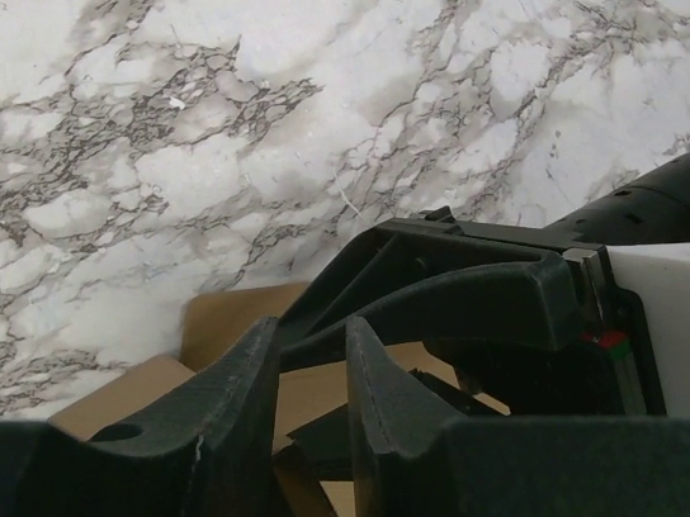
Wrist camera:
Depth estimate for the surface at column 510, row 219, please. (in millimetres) 412
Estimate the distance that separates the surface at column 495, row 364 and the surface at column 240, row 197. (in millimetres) 189
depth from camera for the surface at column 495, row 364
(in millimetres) 182
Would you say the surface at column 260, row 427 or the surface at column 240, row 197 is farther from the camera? surface at column 240, row 197
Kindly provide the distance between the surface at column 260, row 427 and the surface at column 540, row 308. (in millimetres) 69
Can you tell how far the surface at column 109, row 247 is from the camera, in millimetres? 286
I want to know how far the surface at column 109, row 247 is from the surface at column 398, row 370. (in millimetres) 228
